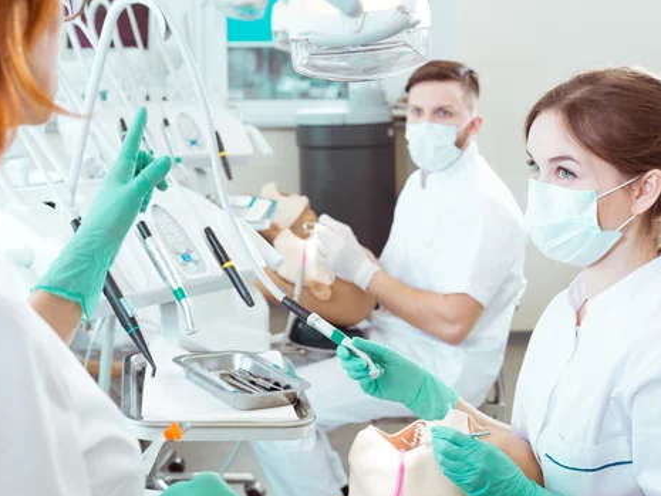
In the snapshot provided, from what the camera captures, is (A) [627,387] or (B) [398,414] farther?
(B) [398,414]

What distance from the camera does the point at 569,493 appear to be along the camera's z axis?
1.40m

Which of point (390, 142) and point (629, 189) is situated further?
point (390, 142)

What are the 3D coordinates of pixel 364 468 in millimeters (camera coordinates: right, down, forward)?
(52, 339, 1365)

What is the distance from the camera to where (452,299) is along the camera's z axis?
2.36 meters

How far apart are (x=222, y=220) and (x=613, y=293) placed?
0.98m

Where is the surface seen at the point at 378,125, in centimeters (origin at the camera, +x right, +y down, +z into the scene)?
(22, -55, 397)

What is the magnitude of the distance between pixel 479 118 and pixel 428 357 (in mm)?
712

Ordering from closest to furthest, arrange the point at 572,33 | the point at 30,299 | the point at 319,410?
the point at 30,299, the point at 319,410, the point at 572,33

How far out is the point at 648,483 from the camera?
1269 mm

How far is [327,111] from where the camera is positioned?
3979mm

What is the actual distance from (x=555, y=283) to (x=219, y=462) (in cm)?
177

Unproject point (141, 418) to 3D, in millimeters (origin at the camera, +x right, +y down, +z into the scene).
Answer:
(-286, 258, 1331)

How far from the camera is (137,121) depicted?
1.48m

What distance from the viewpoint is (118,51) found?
2545 mm

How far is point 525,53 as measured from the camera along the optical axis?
3.77 meters

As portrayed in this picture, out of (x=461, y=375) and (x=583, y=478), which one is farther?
(x=461, y=375)

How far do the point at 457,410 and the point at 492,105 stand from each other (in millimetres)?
2467

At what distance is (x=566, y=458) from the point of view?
1.38 metres

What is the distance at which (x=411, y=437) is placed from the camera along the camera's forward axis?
1.46m

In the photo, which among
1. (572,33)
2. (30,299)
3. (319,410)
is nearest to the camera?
(30,299)

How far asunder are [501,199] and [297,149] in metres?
1.98

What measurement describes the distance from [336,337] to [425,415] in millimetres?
343
